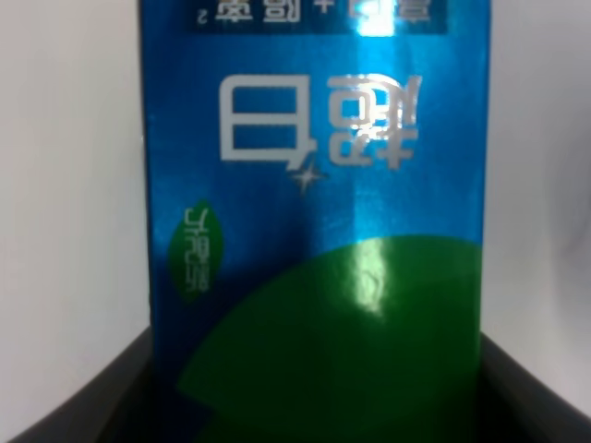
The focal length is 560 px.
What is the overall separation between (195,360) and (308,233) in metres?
0.027

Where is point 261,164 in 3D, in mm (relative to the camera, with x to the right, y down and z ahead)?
(-5, -9, 85)

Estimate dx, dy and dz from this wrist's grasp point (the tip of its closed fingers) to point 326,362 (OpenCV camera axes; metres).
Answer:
(0.002, -0.008, -0.033)

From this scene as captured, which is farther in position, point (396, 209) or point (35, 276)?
point (35, 276)

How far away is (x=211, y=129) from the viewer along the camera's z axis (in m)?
0.084

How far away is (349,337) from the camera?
8.7 cm

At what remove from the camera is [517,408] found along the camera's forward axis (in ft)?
0.283

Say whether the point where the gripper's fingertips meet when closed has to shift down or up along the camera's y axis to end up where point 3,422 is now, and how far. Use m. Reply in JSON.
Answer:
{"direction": "down", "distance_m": 0.036}

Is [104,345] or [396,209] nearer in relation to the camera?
[396,209]

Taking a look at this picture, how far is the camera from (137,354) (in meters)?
0.099

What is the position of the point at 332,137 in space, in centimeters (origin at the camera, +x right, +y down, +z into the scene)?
(0.5, -1.3, 8.4)

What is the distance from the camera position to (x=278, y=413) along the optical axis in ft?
0.290

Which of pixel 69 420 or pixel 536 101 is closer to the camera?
pixel 69 420

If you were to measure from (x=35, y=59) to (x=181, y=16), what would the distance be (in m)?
0.123

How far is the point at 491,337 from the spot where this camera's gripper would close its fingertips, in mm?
93

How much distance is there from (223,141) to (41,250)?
0.412 ft

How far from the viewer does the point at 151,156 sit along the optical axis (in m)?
0.085

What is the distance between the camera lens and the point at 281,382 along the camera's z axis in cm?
8.8

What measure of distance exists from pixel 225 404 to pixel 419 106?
55 millimetres

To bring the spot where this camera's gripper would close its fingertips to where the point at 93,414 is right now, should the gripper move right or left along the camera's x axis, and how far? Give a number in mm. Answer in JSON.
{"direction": "left", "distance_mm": 32}

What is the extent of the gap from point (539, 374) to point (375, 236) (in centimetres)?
13.3

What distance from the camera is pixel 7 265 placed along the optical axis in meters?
0.185

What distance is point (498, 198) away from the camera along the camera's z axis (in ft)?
0.615

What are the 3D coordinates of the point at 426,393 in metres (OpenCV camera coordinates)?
(0.020, 0.027, 0.089)

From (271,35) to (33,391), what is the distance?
0.514 ft
